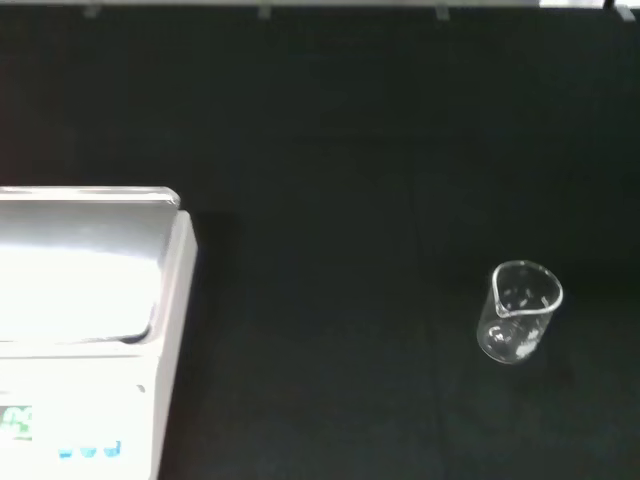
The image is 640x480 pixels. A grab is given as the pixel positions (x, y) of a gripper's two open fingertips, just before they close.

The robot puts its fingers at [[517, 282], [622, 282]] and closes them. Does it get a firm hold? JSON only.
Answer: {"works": false, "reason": "finger_hits_object"}

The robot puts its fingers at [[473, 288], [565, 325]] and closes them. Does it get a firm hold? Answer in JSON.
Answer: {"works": true}

